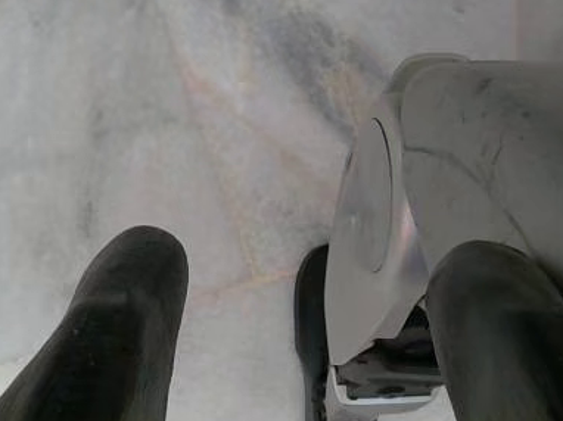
Between the surface at column 453, row 331 and the surface at column 224, row 340, which is further from where the shot was taken? Return JSON.

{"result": "surface at column 224, row 340"}

How much distance separates the camera from the surface at column 233, row 47? Use centimeters. Return JSON.

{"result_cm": 56.5}

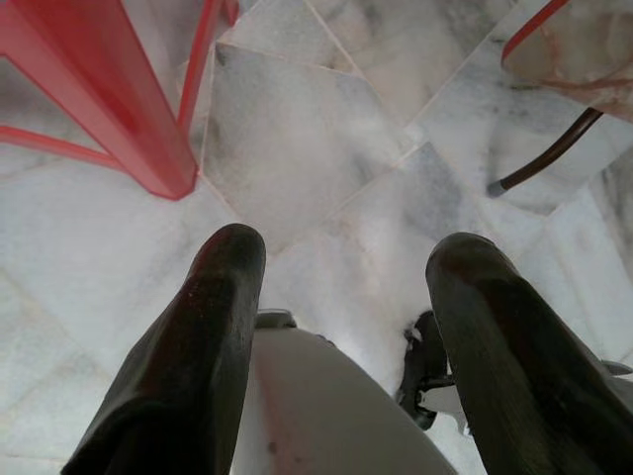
Between the surface at column 20, row 31 and the surface at column 513, row 239, which is further from where the shot was taken? Return JSON.

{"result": "surface at column 513, row 239"}

How much distance separates the camera from the surface at column 246, row 362? Use centimeters. Return JSON.

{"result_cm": 8.2}

